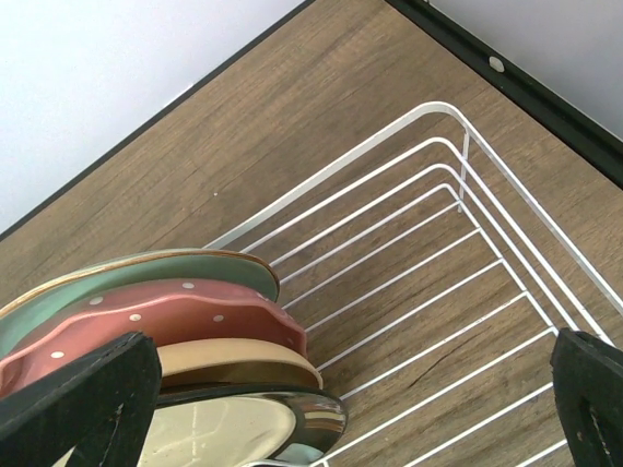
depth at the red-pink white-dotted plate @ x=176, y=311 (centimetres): 23.1
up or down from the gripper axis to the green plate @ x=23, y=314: down
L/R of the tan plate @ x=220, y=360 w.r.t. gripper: left
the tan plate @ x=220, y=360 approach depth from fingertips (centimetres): 8.9
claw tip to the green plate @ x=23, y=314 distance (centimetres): 21.8
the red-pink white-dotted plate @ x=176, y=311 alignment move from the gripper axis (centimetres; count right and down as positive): -9.6, 7.9
